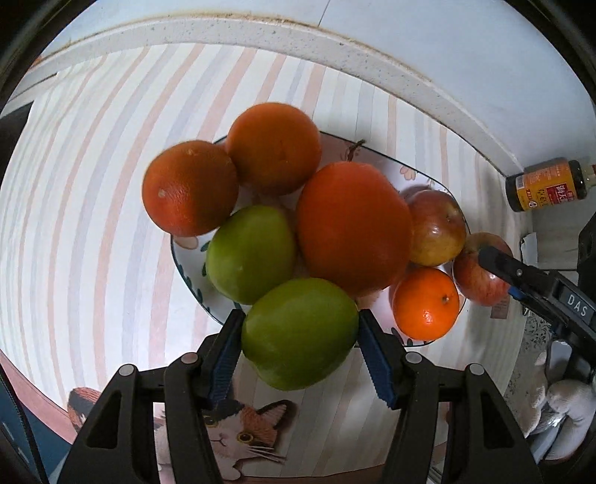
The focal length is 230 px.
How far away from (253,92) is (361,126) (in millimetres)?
111

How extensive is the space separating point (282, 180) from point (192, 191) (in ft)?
0.177

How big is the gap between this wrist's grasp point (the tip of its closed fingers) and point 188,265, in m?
0.076

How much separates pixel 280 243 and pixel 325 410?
0.548 ft

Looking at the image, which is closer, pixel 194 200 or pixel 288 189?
pixel 194 200

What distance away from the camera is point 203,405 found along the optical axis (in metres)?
0.061

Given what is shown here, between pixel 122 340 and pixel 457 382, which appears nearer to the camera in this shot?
pixel 457 382

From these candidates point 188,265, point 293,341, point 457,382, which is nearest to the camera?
point 457,382

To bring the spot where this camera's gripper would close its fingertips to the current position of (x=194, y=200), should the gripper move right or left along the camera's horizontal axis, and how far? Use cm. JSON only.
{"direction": "left", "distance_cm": 4.7}

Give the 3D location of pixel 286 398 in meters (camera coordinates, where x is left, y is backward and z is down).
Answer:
(0.012, -0.170, 0.127)

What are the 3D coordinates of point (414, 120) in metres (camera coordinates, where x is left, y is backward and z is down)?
(-0.139, -0.216, -0.161)

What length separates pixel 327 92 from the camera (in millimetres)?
192

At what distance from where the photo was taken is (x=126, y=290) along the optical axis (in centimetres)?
14.4

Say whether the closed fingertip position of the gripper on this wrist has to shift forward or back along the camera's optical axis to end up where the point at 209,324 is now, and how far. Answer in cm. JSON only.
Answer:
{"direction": "forward", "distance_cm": 2.9}

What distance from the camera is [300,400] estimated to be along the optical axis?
0.566 ft

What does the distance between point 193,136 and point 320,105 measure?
123 mm

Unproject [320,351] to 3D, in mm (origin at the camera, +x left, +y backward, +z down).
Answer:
(-9, -93, 43)

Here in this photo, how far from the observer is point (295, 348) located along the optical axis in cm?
9.1

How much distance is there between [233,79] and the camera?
170 mm

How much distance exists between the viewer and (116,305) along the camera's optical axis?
0.462 ft

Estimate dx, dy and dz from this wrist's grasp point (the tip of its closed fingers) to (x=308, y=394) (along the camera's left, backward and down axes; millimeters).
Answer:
(-9, -44, 90)

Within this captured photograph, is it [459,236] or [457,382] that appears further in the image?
[459,236]

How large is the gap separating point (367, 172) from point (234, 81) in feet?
0.554

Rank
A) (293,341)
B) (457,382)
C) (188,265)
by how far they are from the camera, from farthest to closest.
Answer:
1. (188,265)
2. (293,341)
3. (457,382)

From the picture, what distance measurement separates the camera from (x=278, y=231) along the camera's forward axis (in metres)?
0.120

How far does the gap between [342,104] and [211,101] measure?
0.130 m

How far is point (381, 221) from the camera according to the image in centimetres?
10.8
